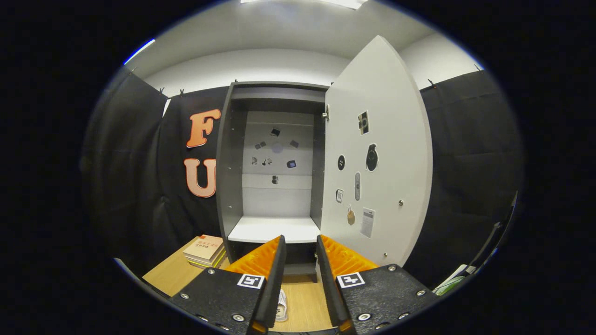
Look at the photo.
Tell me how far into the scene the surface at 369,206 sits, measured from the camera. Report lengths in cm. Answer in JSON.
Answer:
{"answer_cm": 23.9}
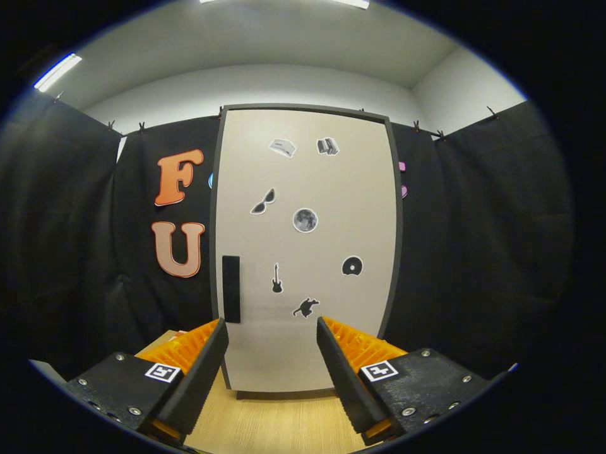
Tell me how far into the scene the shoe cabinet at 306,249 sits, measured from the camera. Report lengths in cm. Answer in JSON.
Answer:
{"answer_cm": 37.5}
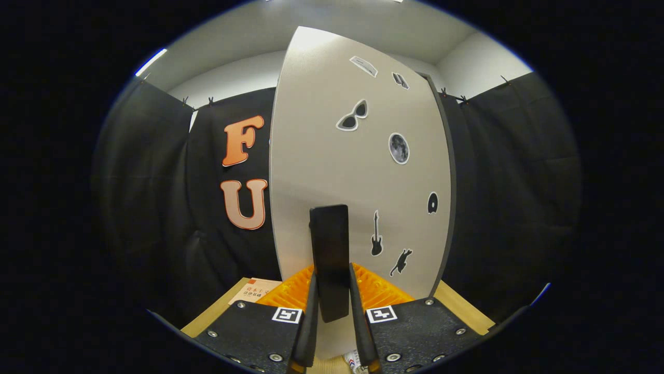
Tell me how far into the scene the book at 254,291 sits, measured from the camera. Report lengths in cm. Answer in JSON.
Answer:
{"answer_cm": 53.1}
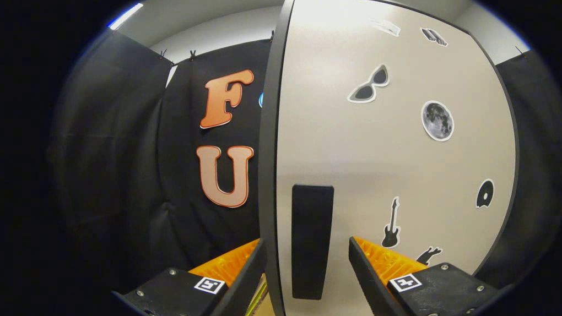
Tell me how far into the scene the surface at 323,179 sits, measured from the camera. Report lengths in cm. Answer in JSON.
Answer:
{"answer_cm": 15.5}
